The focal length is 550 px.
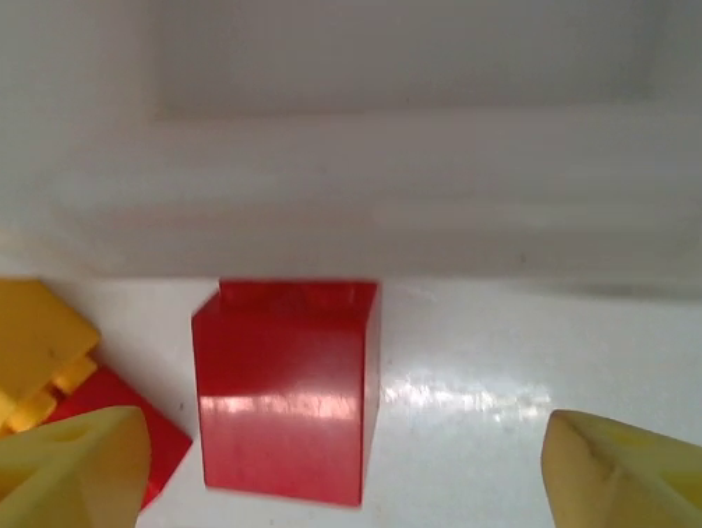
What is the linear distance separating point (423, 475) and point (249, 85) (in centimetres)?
10.1

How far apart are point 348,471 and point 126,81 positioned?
3.58 inches

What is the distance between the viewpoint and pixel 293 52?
0.107 metres

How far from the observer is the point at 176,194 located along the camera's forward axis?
0.075 meters

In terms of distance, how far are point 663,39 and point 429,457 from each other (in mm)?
103

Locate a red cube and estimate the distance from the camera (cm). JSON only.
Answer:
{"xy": [285, 387], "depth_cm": 9.9}

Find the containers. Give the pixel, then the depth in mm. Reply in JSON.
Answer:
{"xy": [398, 207], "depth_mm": 73}

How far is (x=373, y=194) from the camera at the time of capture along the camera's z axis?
73mm

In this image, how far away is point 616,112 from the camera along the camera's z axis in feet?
0.338

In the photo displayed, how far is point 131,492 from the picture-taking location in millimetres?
89

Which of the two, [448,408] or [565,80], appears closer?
[565,80]

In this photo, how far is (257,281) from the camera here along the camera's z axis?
102mm

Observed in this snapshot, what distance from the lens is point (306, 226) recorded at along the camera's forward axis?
7.7cm

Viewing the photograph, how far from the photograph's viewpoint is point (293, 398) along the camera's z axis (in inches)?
3.93

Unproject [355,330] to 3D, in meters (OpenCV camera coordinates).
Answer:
(0.001, 0.011, 0.095)

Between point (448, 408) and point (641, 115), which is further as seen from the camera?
point (448, 408)

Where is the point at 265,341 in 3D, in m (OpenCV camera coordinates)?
(-0.015, 0.014, 0.098)

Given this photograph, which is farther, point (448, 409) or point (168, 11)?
point (448, 409)

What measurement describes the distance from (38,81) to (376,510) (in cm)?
13.2
